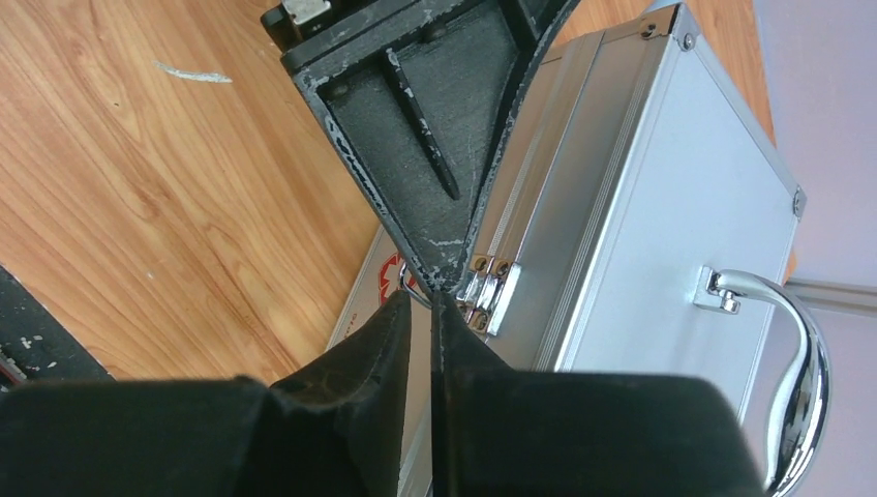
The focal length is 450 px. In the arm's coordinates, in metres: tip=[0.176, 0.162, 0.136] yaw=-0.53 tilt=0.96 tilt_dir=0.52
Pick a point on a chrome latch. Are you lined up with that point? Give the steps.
Chrome latch: pixel (485, 292)
Spot straight below the gripper: (300, 262)
Offset right in the picture: about 0.034 m
Offset up in the picture: about -0.002 m
Picture right, in the arm's axes = (cos(yaw), sin(yaw)) = (cos(-0.53), sin(-0.53)) = (0.863, -0.506)
Picture up, in the arm's axes = (-sin(yaw), cos(yaw)) = (0.506, 0.863)
Move = offset right * picture right + offset up * picture up = 0.034 * (0.863, -0.506) + (-0.002) * (0.506, 0.863) = (0.028, -0.019) m
Target = tip + move = (0.176, 0.162) + (0.028, -0.019) = (0.204, 0.143) m
Distance to move = sqrt(0.028^2 + (-0.019)^2) = 0.034 m
Lined up (within 0.02 m)? 0.034 >= 0.02, so no
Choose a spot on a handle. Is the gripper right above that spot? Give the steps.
Handle: pixel (798, 409)
Spot straight below the gripper: (300, 262)
Offset right in the picture: about 0.107 m
Offset up in the picture: about -0.040 m
Picture right, in the arm's axes = (cos(yaw), sin(yaw)) = (cos(-0.53), sin(-0.53)) = (0.863, -0.506)
Picture up, in the arm's axes = (-sin(yaw), cos(yaw)) = (0.506, 0.863)
Move = offset right * picture right + offset up * picture up = 0.107 * (0.863, -0.506) + (-0.040) * (0.506, 0.863) = (0.072, -0.089) m
Target = tip + move = (0.176, 0.162) + (0.072, -0.089) = (0.248, 0.073) m
Distance to move = sqrt(0.072^2 + (-0.089)^2) = 0.114 m
Lined up (within 0.02 m)? 0.114 >= 0.02, so no
